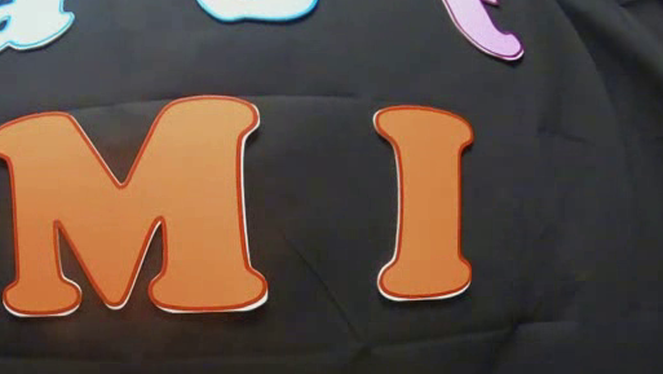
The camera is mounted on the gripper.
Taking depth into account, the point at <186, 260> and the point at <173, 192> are 0.096m apart.
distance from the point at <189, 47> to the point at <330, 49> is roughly 0.190m
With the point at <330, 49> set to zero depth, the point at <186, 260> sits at -0.102m.
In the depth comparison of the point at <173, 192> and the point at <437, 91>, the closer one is the point at <173, 192>.
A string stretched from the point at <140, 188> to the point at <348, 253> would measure 0.273m.
